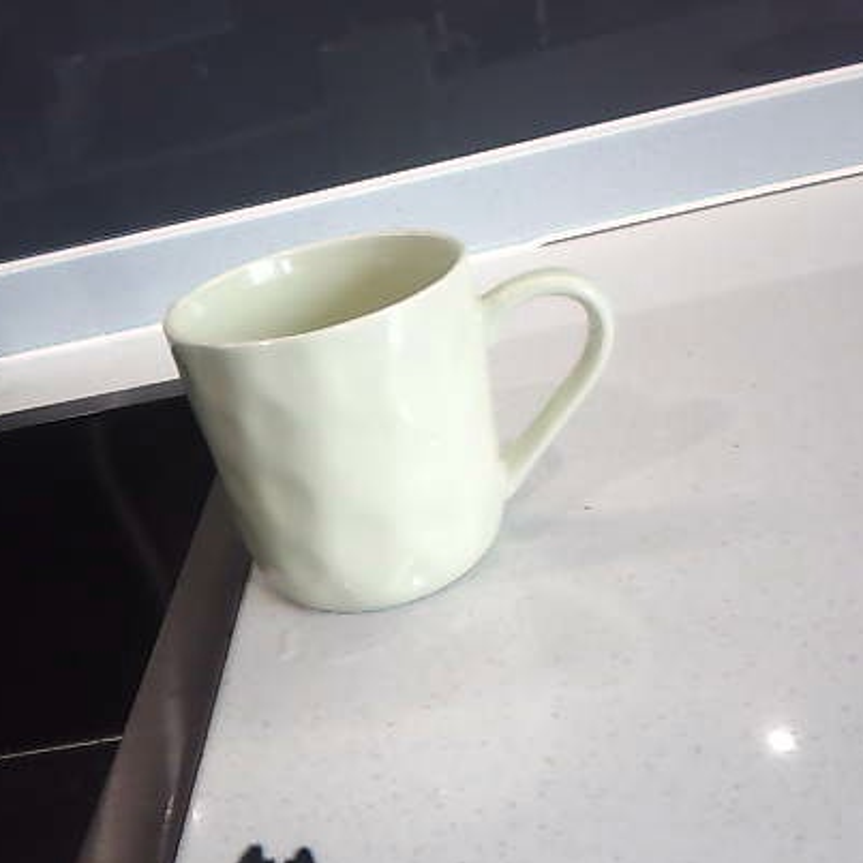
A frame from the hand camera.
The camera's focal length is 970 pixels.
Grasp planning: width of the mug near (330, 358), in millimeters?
Around 122 mm
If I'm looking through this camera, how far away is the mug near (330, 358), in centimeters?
Around 24.9 cm
